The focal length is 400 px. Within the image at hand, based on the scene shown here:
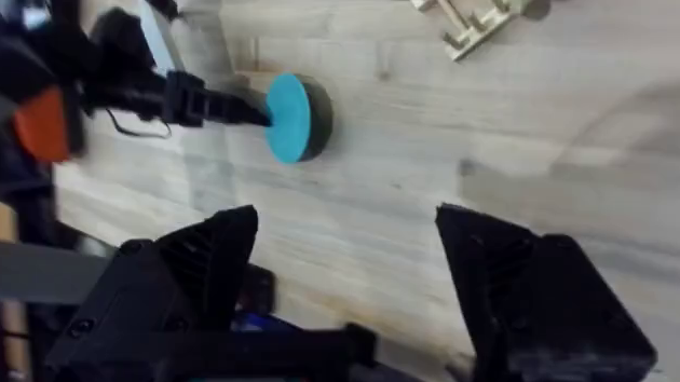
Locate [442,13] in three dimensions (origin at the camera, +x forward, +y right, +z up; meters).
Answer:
(0.416, 0.108, 0.189)

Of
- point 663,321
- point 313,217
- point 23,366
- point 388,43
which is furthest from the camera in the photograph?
point 23,366

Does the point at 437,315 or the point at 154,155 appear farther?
the point at 154,155

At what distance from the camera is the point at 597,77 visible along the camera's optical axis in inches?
13.96

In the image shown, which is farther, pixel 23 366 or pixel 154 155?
pixel 23 366

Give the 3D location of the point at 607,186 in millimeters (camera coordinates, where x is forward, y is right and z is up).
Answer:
(362, 247, 5)

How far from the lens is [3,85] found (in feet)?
1.297

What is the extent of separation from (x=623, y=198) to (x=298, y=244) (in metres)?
0.385

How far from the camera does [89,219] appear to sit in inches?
33.32

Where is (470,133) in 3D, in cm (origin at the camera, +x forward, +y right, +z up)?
(41.9, 13.9, 6.2)

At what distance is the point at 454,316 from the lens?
459 mm

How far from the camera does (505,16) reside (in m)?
0.372

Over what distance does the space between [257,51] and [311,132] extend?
6.27 inches

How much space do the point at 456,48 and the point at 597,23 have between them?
123 millimetres

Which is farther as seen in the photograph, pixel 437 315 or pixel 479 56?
pixel 437 315

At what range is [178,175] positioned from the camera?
67.7 centimetres

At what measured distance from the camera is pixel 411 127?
17.75 inches

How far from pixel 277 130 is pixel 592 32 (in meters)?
0.364

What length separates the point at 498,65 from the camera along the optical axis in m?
0.395

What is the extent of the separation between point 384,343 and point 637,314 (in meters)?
0.277

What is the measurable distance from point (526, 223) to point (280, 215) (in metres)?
0.325

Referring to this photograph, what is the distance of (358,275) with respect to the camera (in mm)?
519

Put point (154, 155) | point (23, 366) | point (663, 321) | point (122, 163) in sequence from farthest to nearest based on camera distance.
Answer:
point (23, 366) > point (122, 163) > point (154, 155) > point (663, 321)
